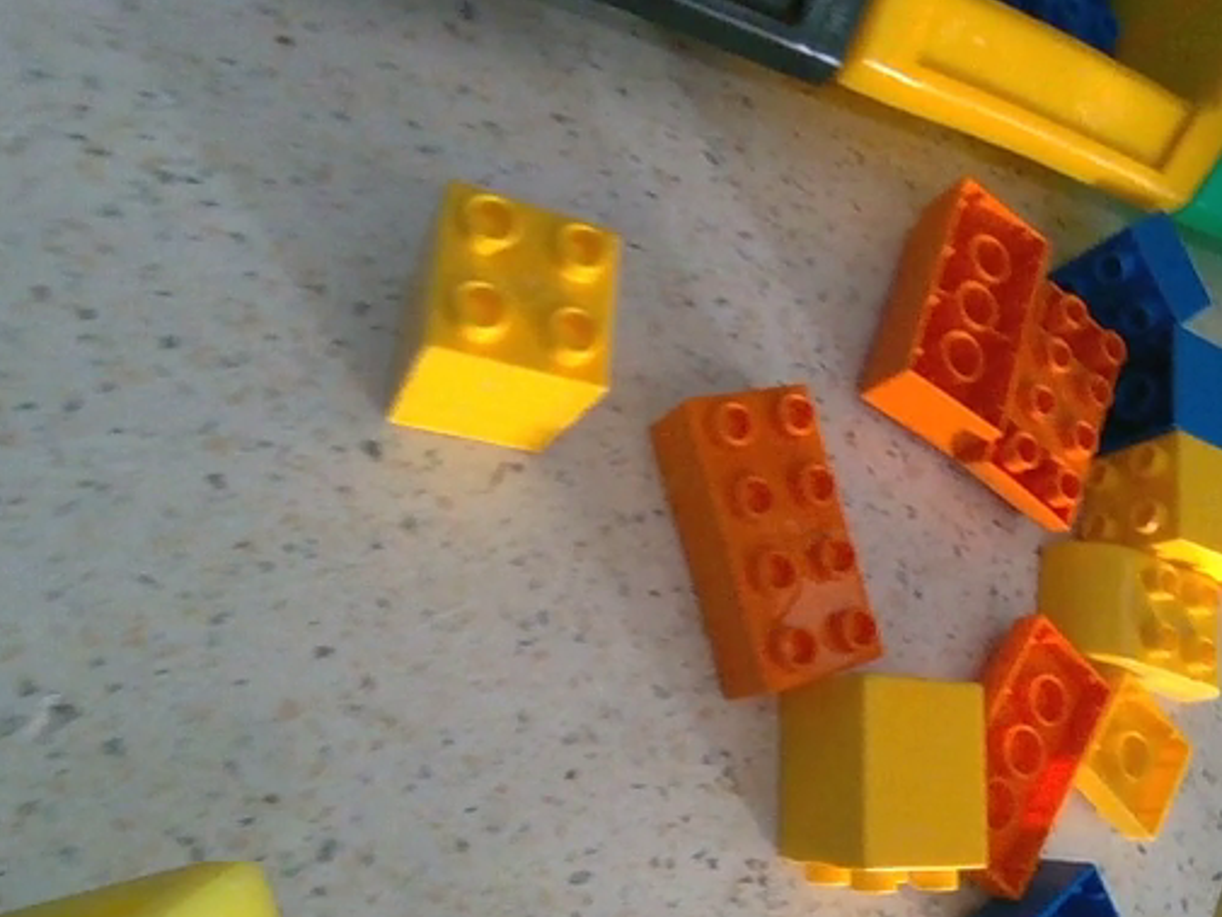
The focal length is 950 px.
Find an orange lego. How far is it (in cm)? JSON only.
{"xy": [741, 456], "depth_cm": 19.8}
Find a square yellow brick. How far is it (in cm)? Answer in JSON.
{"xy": [1172, 497], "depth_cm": 24.9}
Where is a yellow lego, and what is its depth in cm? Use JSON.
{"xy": [511, 310], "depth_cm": 15.5}
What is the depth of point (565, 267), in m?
0.162
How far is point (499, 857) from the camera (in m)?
0.179
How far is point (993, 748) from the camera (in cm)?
22.8
